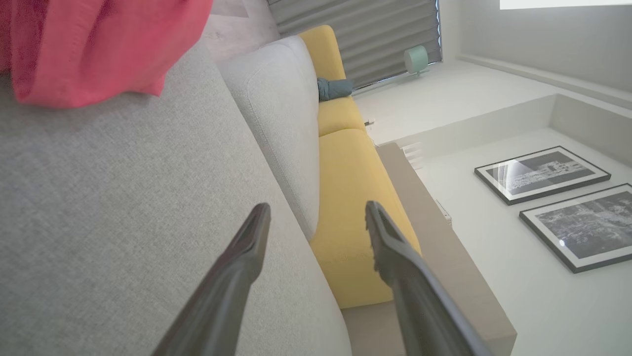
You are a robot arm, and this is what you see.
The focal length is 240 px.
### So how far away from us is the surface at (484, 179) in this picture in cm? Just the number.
168.6

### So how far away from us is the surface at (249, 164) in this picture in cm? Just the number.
36.0

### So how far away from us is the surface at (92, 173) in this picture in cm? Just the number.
14.4

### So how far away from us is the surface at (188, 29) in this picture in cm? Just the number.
16.7

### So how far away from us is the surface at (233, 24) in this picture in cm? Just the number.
157.5

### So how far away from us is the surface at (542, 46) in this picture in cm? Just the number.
207.2

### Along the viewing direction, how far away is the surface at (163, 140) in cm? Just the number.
20.7

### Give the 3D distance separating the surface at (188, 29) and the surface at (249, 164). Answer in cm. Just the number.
20.8

